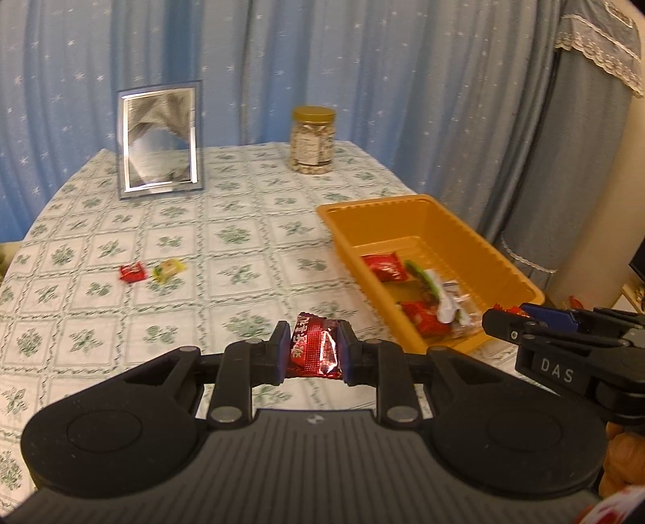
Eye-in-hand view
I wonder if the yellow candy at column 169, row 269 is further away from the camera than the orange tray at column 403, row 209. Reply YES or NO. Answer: NO
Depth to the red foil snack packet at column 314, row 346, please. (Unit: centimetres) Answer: About 14.0 cm from the camera.
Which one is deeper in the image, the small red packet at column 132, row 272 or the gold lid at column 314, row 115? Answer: I think the gold lid.
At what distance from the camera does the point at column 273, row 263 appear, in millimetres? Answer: I'd say 412 mm.
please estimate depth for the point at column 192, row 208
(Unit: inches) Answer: About 19.5 in from the camera.
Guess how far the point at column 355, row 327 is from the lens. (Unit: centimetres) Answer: 33.6 cm or so.
